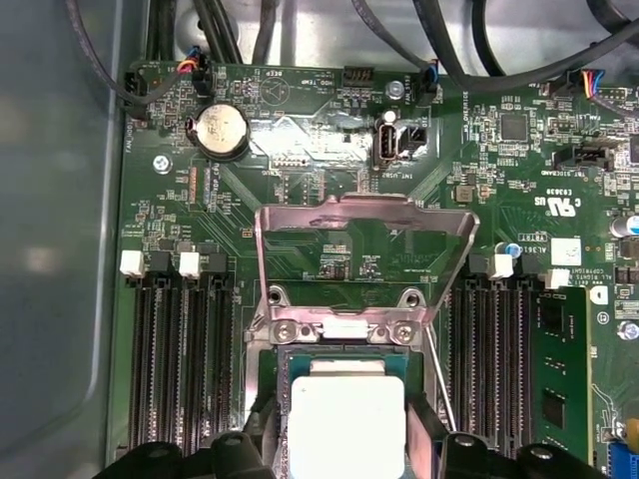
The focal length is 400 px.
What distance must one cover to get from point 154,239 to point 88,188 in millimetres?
31

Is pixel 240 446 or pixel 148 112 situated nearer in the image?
pixel 240 446

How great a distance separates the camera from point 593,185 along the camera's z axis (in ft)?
0.56

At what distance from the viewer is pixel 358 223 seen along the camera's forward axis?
0.535 feet

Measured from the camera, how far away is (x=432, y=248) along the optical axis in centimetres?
16.4

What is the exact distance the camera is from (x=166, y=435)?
0.15 metres

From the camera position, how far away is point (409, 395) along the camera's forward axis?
148mm

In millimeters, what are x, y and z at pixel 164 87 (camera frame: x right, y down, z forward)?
(-58, -60, 149)

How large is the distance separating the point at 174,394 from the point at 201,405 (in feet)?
0.04

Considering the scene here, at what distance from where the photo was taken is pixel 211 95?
0.535 ft

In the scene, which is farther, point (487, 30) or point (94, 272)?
point (487, 30)

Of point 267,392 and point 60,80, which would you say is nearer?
point 60,80

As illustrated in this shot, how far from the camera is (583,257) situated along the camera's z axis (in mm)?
168

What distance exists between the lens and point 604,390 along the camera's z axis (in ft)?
0.54

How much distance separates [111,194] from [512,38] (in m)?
0.19

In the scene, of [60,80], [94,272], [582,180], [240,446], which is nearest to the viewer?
[240,446]

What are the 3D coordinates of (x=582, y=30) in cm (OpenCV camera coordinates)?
(12.8, -10.4, 18.9)

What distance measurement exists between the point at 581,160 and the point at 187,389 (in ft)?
0.60

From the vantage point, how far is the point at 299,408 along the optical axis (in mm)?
145

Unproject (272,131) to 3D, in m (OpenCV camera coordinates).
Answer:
(-0.019, -0.047, 0.164)

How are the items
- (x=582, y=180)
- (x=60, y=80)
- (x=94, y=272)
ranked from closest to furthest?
(x=60, y=80) → (x=94, y=272) → (x=582, y=180)

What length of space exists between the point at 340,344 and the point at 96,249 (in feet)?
0.33

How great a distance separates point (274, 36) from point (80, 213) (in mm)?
116
